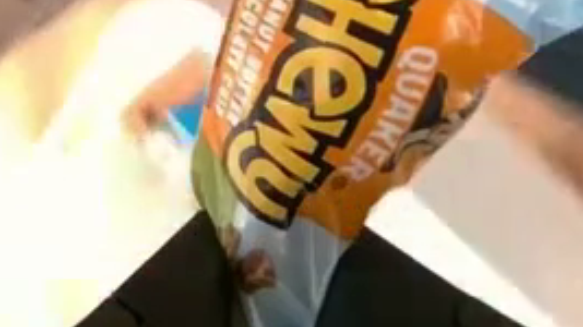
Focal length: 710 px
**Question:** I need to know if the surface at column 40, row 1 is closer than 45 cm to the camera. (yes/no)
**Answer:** Yes

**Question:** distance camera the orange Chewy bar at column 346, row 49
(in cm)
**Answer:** Roughly 7.2 cm

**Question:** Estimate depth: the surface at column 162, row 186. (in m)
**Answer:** Roughly 0.267 m

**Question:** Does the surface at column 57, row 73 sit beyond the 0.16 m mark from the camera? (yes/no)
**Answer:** Yes

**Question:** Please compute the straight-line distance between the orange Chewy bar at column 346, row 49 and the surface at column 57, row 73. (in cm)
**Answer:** Roughly 25.7 cm

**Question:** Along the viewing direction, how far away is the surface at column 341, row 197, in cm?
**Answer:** Roughly 7.9 cm

